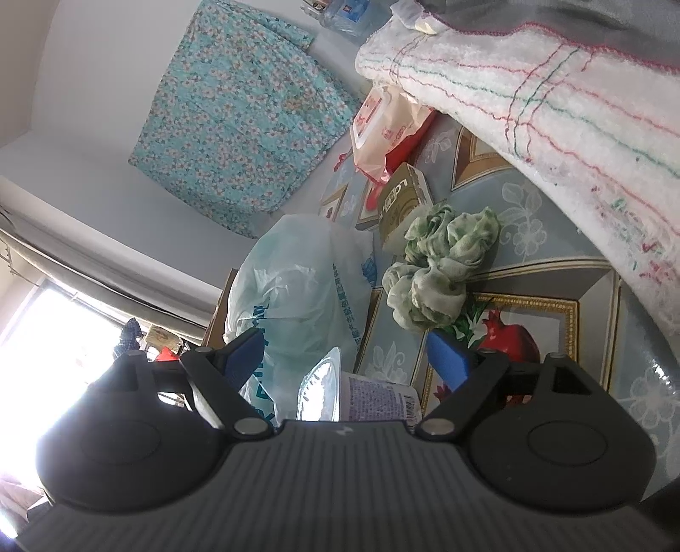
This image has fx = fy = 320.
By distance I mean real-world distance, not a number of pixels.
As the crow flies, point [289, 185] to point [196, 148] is 0.68m.
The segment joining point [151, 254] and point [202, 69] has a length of 1.17m.
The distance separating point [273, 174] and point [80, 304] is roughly 2.67m.
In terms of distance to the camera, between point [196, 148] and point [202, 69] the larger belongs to point [196, 148].
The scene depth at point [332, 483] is 0.04m.
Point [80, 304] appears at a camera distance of 2.49m.
